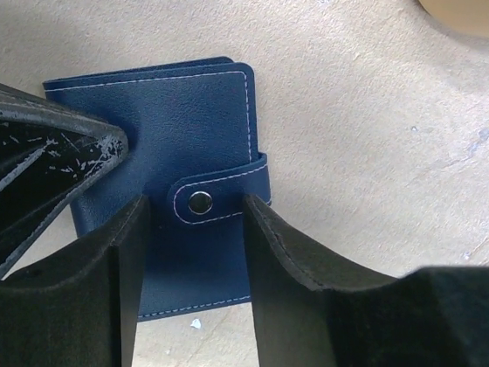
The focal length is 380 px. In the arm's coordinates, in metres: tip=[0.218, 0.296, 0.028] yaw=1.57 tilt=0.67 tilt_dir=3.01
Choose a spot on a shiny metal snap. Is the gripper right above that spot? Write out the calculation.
Shiny metal snap: pixel (202, 201)
Going straight down, the gripper lands at: (195, 202)
Gap right in the image ≈ 0.002 m
Gap up in the image ≈ 0.001 m
Image right, in the arm's axes = (cos(yaw), sin(yaw)) = (cos(1.57), sin(1.57)) = (0.001, 1.000)
Image up, in the arm's axes = (-sin(yaw), cos(yaw)) = (-1.000, 0.001)
Move = gap right × image right + gap up × image up = 0.002 × (0.001, 1.000) + 0.001 × (-1.000, 0.001) = (-0.001, 0.002) m
Goal = tip + move = (0.218, 0.296) + (-0.001, 0.002) = (0.217, 0.298) m
Length of the move = √((-0.001)² + 0.002²) = 0.002 m
Lined up (within 0.02 m)? 0.002 < 0.02, so yes
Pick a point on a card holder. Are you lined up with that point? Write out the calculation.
Card holder: pixel (181, 104)
Going straight down, the gripper lands at: (195, 202)
Gap right in the image ≈ -0.006 m
Gap up in the image ≈ 0.038 m
Image right, in the arm's axes = (cos(yaw), sin(yaw)) = (cos(1.57), sin(1.57)) = (0.001, 1.000)
Image up, in the arm's axes = (-sin(yaw), cos(yaw)) = (-1.000, 0.001)
Move = gap right × image right + gap up × image up = -0.006 × (0.001, 1.000) + 0.038 × (-1.000, 0.001) = (-0.038, -0.006) m
Goal = tip + move = (0.218, 0.296) + (-0.038, -0.006) = (0.180, 0.290) m
Length of the move = √((-0.038)² + (-0.006)²) = 0.038 m
Lined up (within 0.02 m)? 0.038 ≥ 0.02, so no
